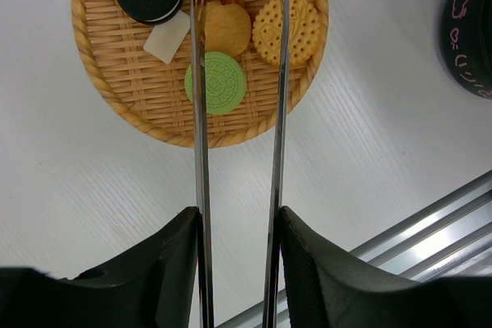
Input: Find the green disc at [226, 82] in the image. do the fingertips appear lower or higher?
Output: lower
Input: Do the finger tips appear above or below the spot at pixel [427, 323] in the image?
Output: above
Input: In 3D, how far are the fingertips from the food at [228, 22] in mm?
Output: 148 mm
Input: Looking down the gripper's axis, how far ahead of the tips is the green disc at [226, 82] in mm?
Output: 117 mm
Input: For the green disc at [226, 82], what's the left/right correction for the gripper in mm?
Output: left 8 mm
